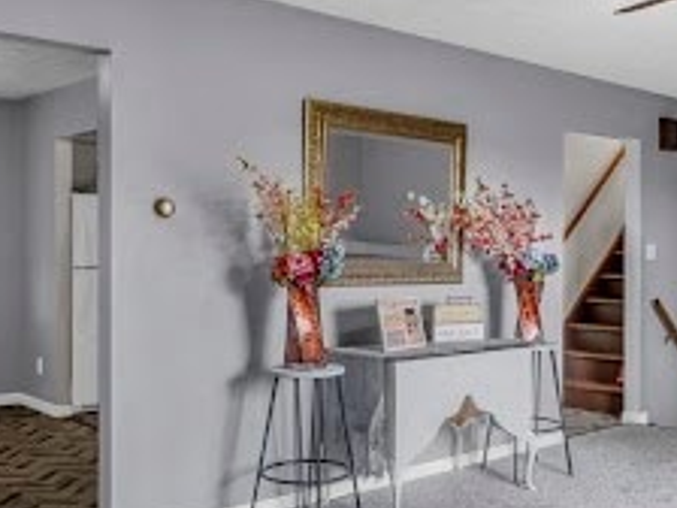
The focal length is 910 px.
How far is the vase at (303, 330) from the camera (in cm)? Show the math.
Endpoints: (305, 286), (305, 365)
Physical size ≈ 34.1 cm
Size in pixels = 365 - 286 = 79 px
Depth = focal length * physical size / size in pixels = 910 * 34.1 / 79 = 392.8 cm
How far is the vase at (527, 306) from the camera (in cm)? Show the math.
Endpoints: (527, 272), (528, 342)
Physical size ≈ 38.1 cm
Size in pixels = sqrt((528 - 527)^2 + (342 - 272)^2) = 70 px
Depth = focal length * physical size / size in pixels = 910 * 38.1 / 70 = 495.3 cm
